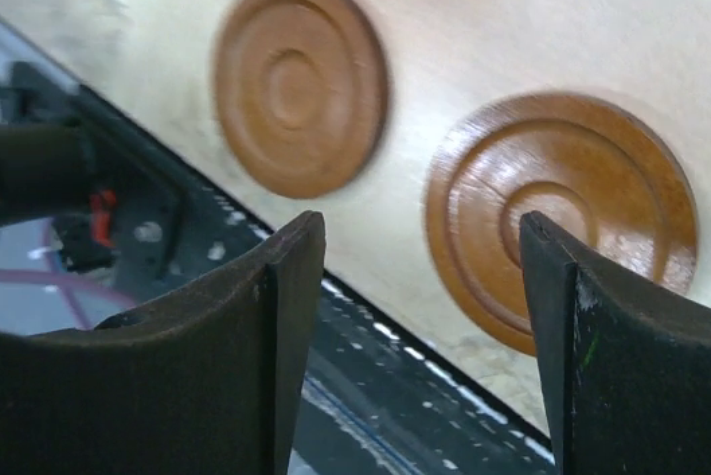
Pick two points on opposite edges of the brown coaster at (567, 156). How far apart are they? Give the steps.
Actual size ≈ 10.6 cm
Edges: (435, 259), (677, 163)
Apparent size = √((677 − 435)² + (259 − 163)²) = 260 px
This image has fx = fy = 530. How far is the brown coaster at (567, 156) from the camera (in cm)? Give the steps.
Depth = focal length × actual size ÷ apparent size = 530 × 10.6 ÷ 260 = 21.6 cm
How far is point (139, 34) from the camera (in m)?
0.329
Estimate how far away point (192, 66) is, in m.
0.309
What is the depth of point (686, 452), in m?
0.061
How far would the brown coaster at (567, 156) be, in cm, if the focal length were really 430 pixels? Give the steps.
Depth = focal length × actual size ÷ apparent size = 430 × 10.6 ÷ 260 = 17.5 cm
